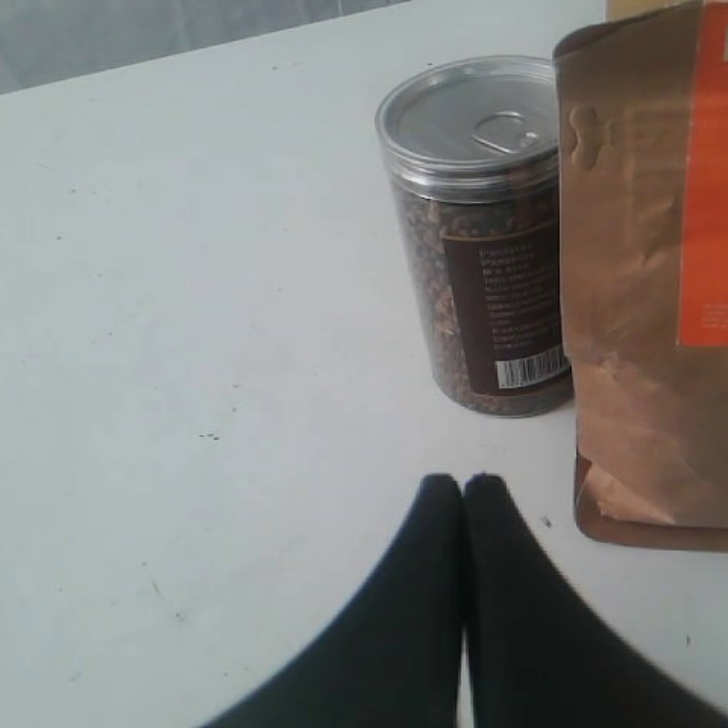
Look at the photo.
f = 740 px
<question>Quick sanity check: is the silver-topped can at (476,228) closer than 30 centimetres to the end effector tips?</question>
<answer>yep</answer>
